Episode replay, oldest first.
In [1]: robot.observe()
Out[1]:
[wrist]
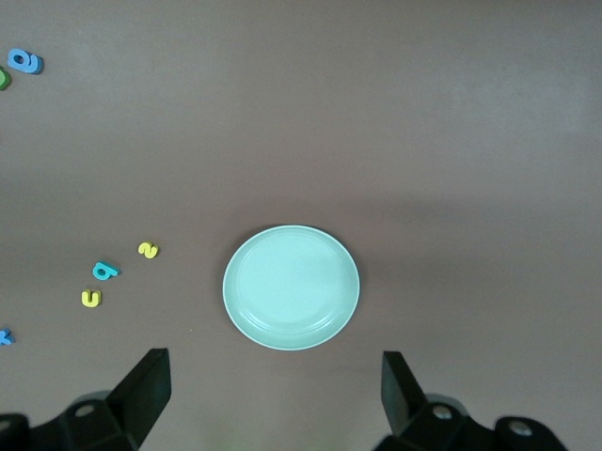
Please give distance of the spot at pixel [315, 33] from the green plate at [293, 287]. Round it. about 0.35 m
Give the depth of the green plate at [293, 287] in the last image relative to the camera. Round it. about 0.55 m
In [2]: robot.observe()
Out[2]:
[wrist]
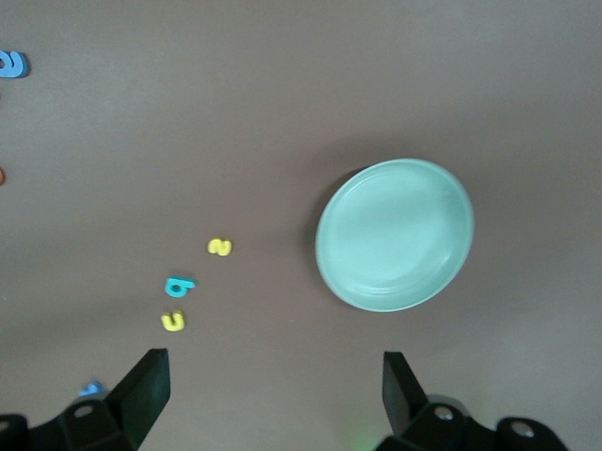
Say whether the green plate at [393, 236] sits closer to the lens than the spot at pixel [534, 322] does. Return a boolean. true
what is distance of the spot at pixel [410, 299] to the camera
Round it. about 0.48 m
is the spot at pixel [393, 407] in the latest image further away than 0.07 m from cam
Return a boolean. true
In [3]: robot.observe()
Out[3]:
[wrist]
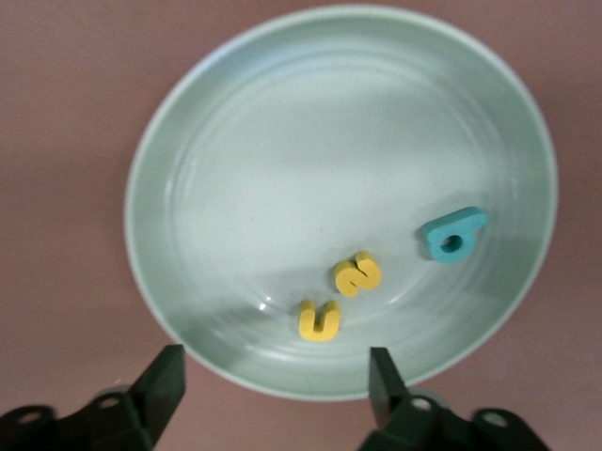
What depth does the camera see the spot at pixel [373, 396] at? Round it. about 0.14 m
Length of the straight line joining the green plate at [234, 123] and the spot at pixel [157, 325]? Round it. about 0.13 m
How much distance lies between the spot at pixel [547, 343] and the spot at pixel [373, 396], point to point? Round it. about 0.16 m
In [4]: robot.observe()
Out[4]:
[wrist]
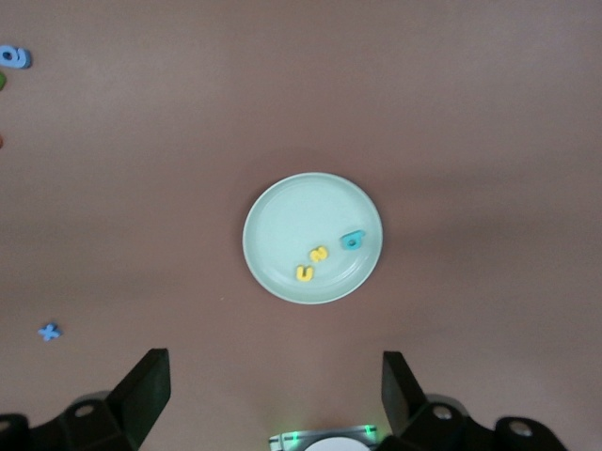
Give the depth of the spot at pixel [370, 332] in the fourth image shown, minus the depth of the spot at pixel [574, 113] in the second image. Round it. 0.15 m
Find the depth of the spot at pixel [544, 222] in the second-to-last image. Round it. about 0.17 m
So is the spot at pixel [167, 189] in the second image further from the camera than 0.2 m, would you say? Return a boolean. true
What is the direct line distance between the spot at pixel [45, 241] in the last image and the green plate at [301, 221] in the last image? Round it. about 0.38 m
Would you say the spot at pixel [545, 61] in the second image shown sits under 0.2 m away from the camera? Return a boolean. false
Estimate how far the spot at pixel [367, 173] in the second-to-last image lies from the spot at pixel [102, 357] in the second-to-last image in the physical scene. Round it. about 0.19 m
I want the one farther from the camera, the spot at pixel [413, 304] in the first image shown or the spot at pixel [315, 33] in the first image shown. the spot at pixel [413, 304] in the first image shown
